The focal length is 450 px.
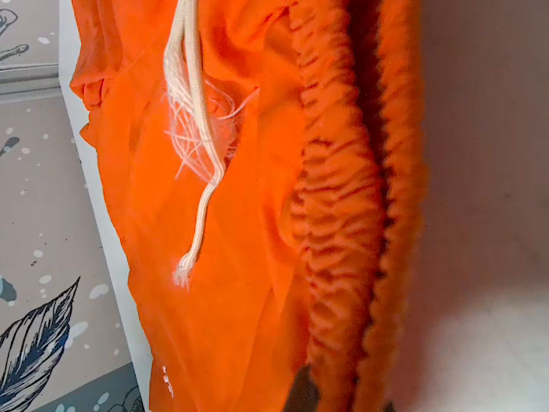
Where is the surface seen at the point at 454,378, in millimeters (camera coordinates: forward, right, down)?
(134, 53, 46)

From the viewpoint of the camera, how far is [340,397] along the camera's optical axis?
8.3cm

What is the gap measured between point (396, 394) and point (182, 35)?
15.0 centimetres

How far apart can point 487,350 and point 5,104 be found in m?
0.863

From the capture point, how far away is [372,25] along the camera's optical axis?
0.093m

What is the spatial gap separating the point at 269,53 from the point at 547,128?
0.265 feet

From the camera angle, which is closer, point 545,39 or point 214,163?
point 545,39

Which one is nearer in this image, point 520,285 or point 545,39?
point 545,39

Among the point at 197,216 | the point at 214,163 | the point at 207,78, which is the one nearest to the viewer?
the point at 207,78

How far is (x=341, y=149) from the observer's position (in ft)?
0.307

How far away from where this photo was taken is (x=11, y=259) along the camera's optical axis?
75.5cm

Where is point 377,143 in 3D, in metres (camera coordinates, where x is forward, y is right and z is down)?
(0.094, 0.022, -0.013)

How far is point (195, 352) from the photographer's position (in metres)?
0.309

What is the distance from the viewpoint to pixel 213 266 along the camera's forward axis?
250mm

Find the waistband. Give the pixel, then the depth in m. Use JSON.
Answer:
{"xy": [345, 151], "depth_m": 0.093}

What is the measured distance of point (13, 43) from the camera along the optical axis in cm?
72.2

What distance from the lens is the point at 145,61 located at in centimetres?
27.5

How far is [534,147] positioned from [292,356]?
0.092 m
